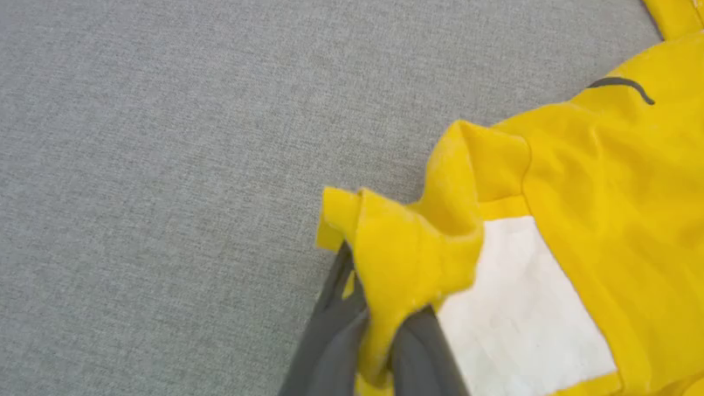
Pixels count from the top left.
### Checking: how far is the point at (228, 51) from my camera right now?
Relative to the camera, the point at (228, 51) sits at a depth of 22.1 centimetres.

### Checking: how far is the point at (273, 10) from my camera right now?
Relative to the camera, the point at (273, 10) sits at a depth of 23.7 centimetres.

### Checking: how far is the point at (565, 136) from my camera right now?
Relative to the camera, the point at (565, 136) sits at a depth of 17.8 centimetres.

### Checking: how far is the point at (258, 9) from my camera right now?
Relative to the camera, the point at (258, 9) sits at a depth of 23.7 centimetres.

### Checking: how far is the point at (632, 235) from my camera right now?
Relative to the camera, the point at (632, 235) sits at a depth of 16.4 centimetres.

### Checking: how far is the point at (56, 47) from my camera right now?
Relative to the camera, the point at (56, 47) sits at a depth of 22.4 centimetres.

